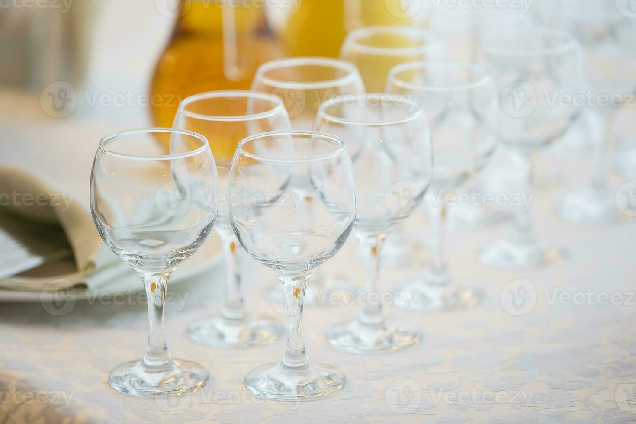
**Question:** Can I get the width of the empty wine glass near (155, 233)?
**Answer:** 5.8 cm

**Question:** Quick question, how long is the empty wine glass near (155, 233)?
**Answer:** 14.5 cm

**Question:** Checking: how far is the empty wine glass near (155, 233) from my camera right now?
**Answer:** 69.1 cm

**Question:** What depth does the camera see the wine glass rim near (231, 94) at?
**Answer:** 80.4 cm

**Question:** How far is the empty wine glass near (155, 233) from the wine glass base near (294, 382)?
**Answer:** 11.7 cm

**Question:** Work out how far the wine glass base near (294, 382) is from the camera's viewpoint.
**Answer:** 72.2 cm

